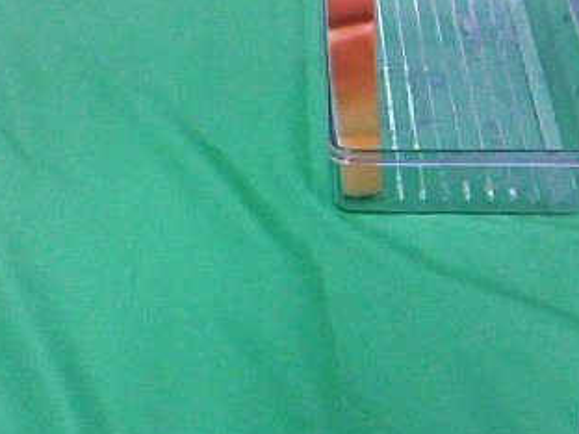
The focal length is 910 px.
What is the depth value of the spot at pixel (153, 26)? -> About 54.4 cm.
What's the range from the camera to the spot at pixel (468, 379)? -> About 40.5 cm.
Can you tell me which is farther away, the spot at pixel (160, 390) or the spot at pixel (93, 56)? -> The spot at pixel (93, 56).
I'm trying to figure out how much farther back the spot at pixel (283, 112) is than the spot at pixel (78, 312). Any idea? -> About 8.4 cm.
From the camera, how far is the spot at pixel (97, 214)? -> About 45.4 cm.
